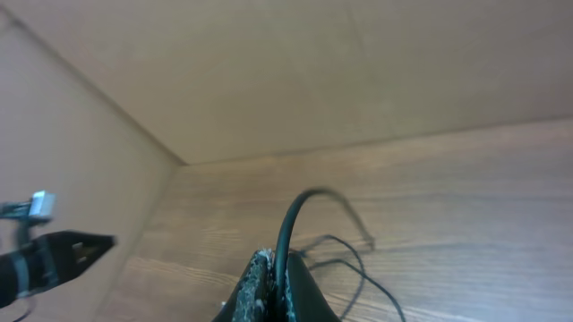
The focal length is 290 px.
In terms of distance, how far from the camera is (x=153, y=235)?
1.00m

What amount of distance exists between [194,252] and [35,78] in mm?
688

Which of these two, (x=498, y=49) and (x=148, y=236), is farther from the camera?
(x=148, y=236)

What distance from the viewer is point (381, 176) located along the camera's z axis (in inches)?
26.27

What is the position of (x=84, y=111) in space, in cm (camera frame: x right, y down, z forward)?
(-64.9, -15.8, 93.8)

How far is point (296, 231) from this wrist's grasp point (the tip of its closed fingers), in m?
0.62

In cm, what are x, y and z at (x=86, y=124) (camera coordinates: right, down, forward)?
(-64.5, -11.4, 94.1)

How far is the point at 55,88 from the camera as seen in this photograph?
874 mm

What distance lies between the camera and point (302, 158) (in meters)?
0.84

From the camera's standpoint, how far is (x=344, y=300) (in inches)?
21.61

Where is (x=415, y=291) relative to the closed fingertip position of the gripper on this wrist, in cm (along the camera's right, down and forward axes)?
(22.7, 19.1, 40.1)

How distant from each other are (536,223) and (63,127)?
3.887ft

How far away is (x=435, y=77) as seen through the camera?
0.55 m

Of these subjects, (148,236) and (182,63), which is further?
(148,236)

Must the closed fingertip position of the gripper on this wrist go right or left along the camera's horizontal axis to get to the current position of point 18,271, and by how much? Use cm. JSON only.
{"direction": "left", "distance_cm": 31.8}

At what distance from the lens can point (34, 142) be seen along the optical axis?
825 mm

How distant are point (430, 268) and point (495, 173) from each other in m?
0.22

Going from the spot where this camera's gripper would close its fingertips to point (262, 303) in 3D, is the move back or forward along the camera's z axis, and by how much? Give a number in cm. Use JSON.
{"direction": "back", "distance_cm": 3.3}

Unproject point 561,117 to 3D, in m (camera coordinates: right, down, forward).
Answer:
(0.521, -0.079, 0.540)

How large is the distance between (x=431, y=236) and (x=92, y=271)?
3.263 ft

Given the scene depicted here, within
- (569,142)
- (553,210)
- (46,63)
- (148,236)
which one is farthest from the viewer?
(148,236)

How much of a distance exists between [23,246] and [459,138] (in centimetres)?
77.4

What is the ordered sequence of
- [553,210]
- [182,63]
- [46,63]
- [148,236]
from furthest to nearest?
[148,236] > [46,63] > [182,63] > [553,210]

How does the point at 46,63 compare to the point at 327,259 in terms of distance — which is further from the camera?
the point at 46,63

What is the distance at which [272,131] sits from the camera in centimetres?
83.2

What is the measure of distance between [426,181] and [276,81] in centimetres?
39.6

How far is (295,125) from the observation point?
78.5 centimetres
